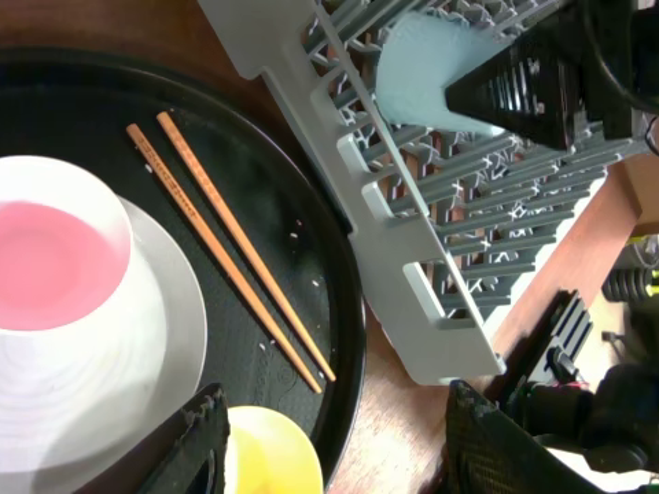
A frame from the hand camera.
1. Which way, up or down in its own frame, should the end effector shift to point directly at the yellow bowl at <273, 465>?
Down.
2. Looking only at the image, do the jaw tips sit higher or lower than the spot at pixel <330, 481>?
Higher.
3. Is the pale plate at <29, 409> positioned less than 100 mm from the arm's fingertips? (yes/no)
No.
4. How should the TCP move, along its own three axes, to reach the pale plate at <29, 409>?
Left: 175 mm, then down: 119 mm, then forward: 112 mm.
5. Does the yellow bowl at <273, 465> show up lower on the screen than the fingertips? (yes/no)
Yes.
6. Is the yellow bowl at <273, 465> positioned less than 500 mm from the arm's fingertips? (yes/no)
Yes.
